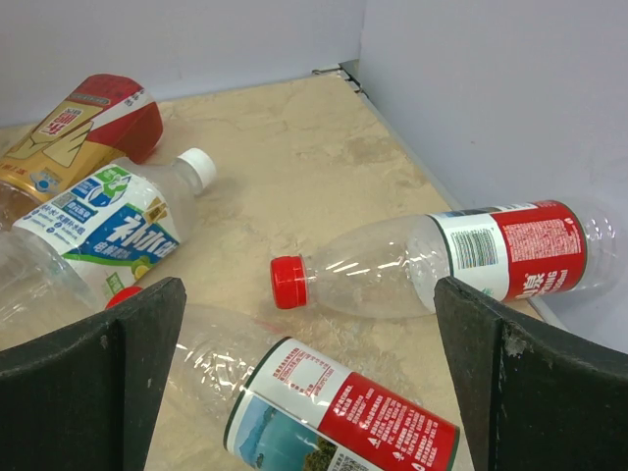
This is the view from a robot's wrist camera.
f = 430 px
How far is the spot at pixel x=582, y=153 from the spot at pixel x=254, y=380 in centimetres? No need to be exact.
26
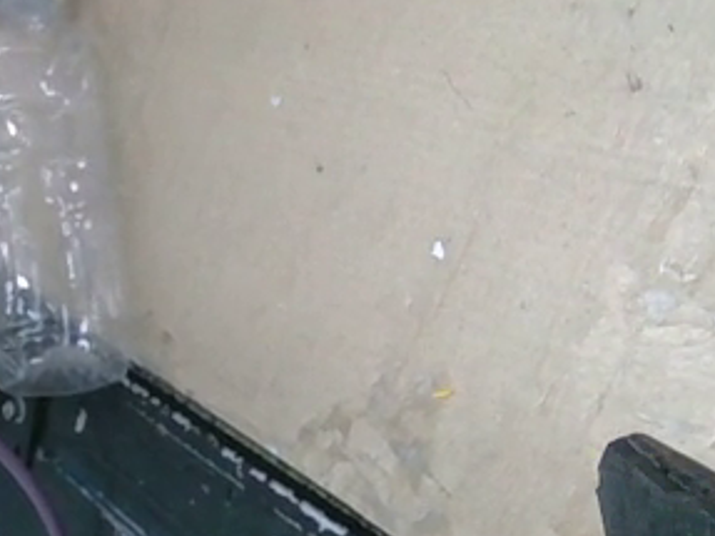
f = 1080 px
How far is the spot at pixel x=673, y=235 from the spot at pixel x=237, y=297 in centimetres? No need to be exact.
19
